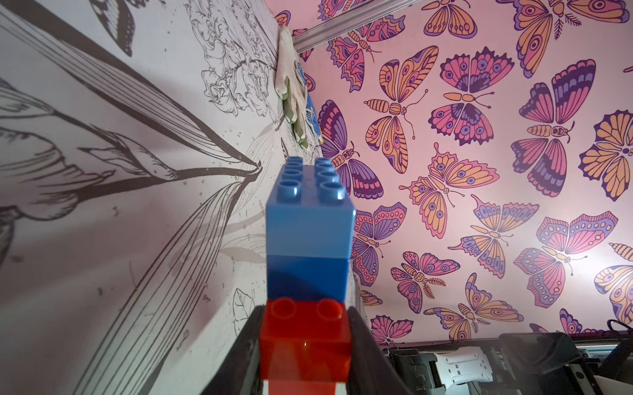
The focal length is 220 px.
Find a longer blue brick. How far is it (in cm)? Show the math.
Position in the image: (304, 278)
Opposite edges: (267, 277), (346, 280)
Span in pixels = √((346 − 267)² + (280 − 277)²) = 79 px
Real span ≈ 3.2 cm
Depth = focal length × real span ÷ span in pixels = 220 × 3.2 ÷ 79 = 8.9 cm
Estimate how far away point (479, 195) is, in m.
0.649
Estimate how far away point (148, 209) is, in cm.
11.2
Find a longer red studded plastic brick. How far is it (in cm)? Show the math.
Position in the image: (304, 335)
Opposite edges: (259, 338), (350, 341)
Span in pixels = √((350 − 259)² + (341 − 338)²) = 91 px
Real span ≈ 3.0 cm
Depth = focal length × real span ÷ span in pixels = 220 × 3.0 ÷ 91 = 7.3 cm
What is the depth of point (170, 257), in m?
0.117
